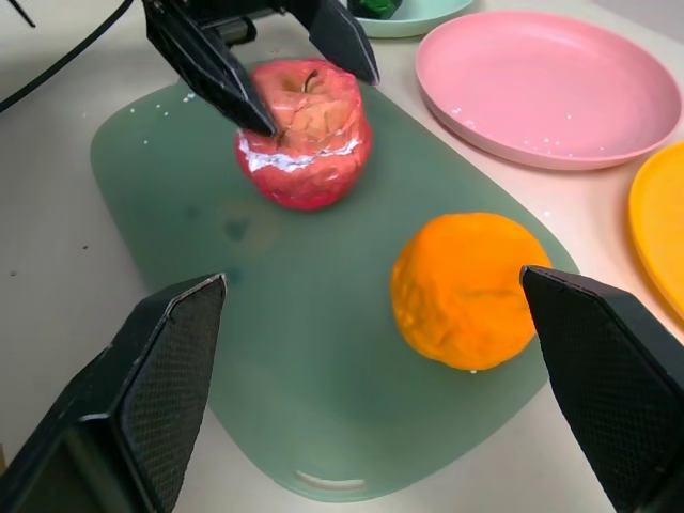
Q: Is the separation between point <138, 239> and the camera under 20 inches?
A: yep
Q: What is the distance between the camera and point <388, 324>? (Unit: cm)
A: approximately 21.4 centimeters
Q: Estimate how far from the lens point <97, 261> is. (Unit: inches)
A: approximately 9.2 inches
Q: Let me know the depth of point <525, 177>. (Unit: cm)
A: approximately 28.2 centimeters
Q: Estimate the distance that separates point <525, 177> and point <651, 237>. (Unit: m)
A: approximately 0.080 meters
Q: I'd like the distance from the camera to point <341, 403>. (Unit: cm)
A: approximately 19.0 centimeters
